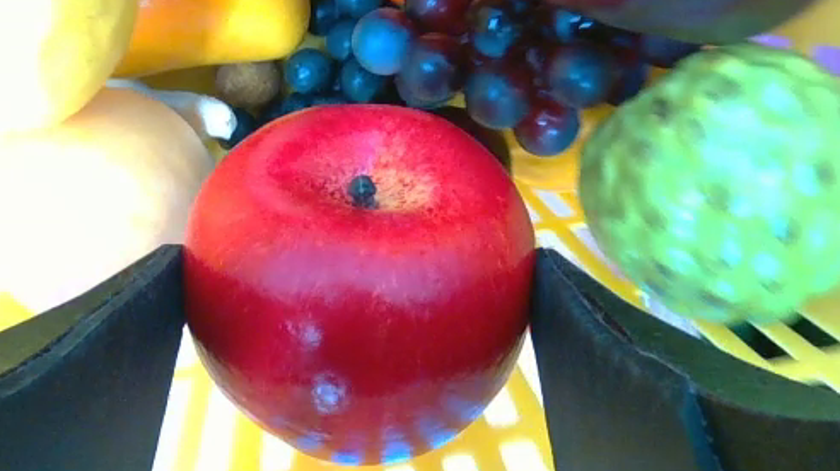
### To stop the red apple at [361, 243] from being pushed sideways into the green bumpy fruit at [731, 183], which side of the red apple at [361, 243] should a stopper go on, right or left, as the camera sees it?
right

### Someone told to hand over the right one of the green bumpy fruit at [731, 183] and the red apple at [361, 243], as seen in this photo, gives the green bumpy fruit at [731, 183]. Was that wrong?
no

